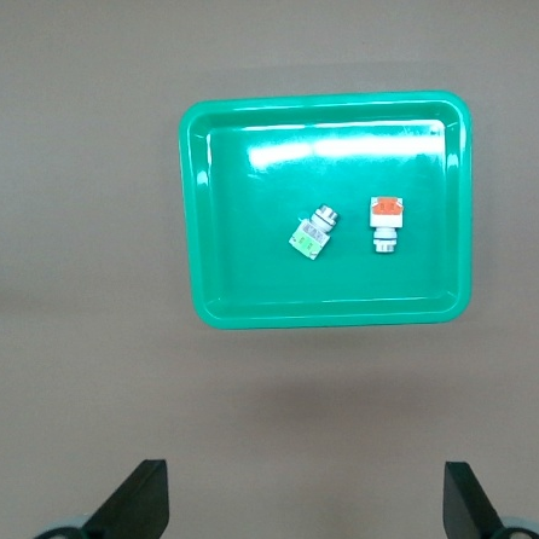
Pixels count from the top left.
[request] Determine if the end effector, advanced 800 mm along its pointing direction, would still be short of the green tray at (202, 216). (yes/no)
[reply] no
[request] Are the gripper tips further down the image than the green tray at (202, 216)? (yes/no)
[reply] yes
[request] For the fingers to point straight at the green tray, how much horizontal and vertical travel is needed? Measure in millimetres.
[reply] 150 mm left; 120 mm up
